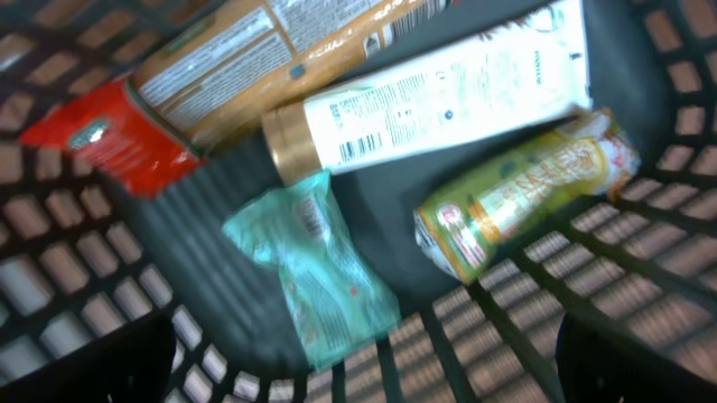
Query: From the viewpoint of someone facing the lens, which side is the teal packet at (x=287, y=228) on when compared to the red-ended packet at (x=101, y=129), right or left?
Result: left
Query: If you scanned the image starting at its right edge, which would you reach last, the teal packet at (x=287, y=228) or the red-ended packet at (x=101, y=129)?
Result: the red-ended packet
